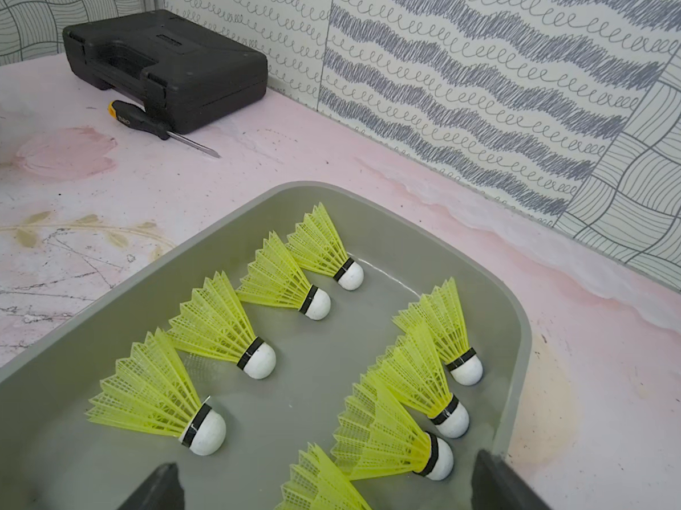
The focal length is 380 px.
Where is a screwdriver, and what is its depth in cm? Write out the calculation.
Position in the image: (126, 111)
Edge pixels: (109, 104), (216, 158)
Size in the image = sqrt((216 - 109)**2 + (158 - 104)**2) = 120 px
Real size ~ 15.0 cm
Depth = focal length * real size / size in the image = 380 * 15.0 / 120 = 47.5 cm
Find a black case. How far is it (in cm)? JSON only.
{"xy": [172, 64], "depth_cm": 50.7}
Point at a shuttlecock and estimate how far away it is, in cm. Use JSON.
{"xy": [149, 399], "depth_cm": 23.5}
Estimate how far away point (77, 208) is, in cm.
39.5
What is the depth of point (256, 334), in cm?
32.7
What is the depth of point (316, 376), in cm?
30.9
